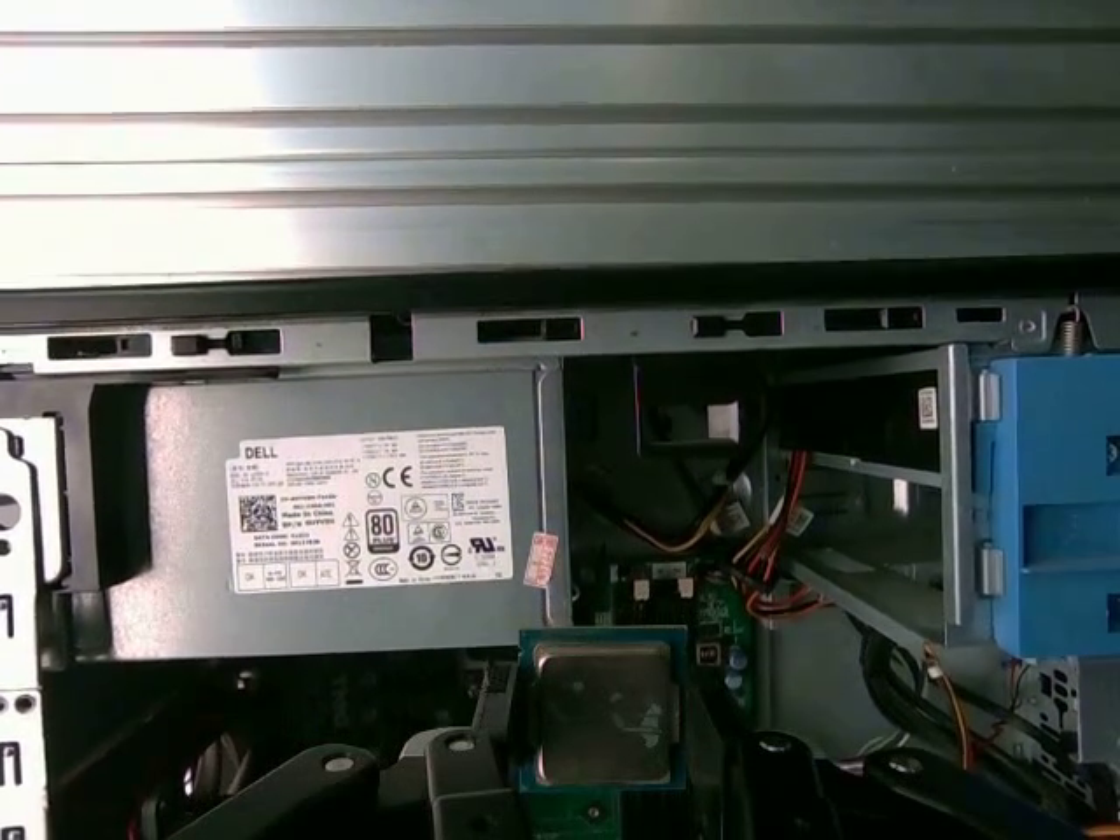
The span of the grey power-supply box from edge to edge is 7.6 centimeters.
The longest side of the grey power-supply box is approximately 11.4 centimeters.
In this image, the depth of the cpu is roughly 15.0 centimeters.
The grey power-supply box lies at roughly 19.0 centimeters from the camera.
